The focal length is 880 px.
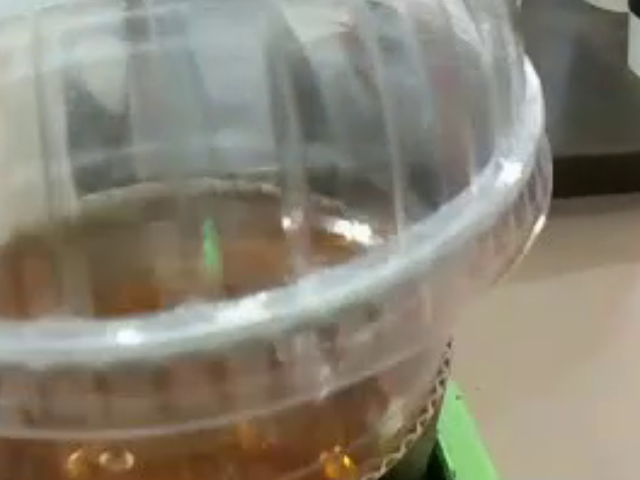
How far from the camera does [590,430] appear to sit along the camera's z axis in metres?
0.248

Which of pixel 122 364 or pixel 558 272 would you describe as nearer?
pixel 122 364

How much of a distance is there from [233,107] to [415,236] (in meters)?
0.018

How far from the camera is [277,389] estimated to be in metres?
0.063

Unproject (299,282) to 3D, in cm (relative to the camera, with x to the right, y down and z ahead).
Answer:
(-0.1, 0.3, 6.5)

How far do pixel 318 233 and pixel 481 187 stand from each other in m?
0.017

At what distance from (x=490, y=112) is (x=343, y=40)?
0.67 inches

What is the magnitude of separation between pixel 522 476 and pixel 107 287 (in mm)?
196

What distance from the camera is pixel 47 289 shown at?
66 millimetres

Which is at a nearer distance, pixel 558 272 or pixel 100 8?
pixel 100 8

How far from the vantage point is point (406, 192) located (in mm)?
69

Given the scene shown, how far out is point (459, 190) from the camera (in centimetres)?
7.2

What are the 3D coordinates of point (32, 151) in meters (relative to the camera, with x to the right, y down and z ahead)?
(-0.021, -0.006, 0.062)

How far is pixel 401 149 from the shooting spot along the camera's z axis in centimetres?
6.9

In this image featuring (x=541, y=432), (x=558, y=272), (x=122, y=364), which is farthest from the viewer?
(x=558, y=272)

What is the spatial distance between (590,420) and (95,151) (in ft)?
0.725

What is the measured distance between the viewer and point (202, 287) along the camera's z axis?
6.4 centimetres

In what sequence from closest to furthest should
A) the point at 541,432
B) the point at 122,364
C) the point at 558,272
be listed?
1. the point at 122,364
2. the point at 541,432
3. the point at 558,272

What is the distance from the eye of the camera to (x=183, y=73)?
2.42 inches

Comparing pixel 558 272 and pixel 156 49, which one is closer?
pixel 156 49

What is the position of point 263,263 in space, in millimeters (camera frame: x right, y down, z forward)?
(-4, 2, 67)

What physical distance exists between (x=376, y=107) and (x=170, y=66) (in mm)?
16

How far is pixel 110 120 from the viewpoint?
61mm
